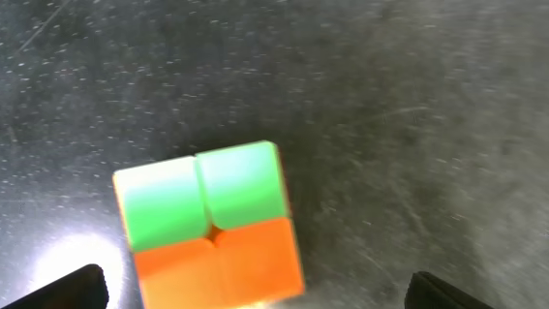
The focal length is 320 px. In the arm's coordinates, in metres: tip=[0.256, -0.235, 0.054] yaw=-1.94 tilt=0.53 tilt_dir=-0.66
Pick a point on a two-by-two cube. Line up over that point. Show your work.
Two-by-two cube: at (211, 232)
Going straight down, the gripper lands at: (257, 274)
Gap right in the picture ~ -0.015 m
Gap up in the picture ~ 0.013 m
Picture right, in the arm's axes = (cos(yaw), sin(yaw)) = (cos(-1.94), sin(-1.94)) = (-0.361, -0.933)
Picture up, in the arm's axes = (-sin(yaw), cos(yaw)) = (0.933, -0.361)
Move = gap right * picture right + gap up * picture up = -0.015 * (-0.361, -0.933) + 0.013 * (0.933, -0.361) = (0.018, 0.009) m
Target = tip + move = (0.256, -0.235) + (0.018, 0.009) = (0.274, -0.226) m
Length of the move = sqrt(0.018**2 + 0.009**2) = 0.02012 m
Lined up already (within 0.02 m)? 0.02012 >= 0.02, so no
